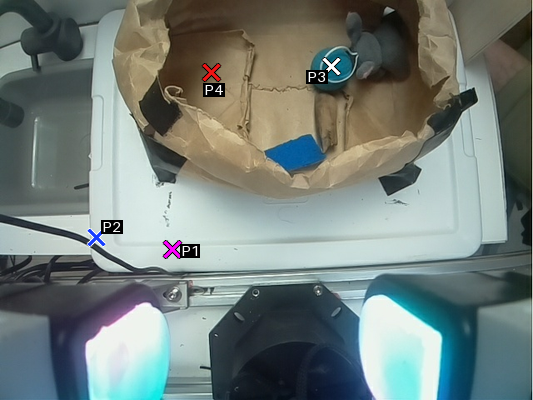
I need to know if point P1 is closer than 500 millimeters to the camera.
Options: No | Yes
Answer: Yes
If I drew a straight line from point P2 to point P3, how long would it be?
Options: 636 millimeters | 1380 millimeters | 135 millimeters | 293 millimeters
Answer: 293 millimeters
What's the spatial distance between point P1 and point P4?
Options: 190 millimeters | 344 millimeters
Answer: 190 millimeters
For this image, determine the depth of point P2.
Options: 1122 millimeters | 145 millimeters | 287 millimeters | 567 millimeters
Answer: 287 millimeters
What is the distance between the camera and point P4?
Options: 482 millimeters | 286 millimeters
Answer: 286 millimeters
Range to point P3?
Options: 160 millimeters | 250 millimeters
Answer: 250 millimeters
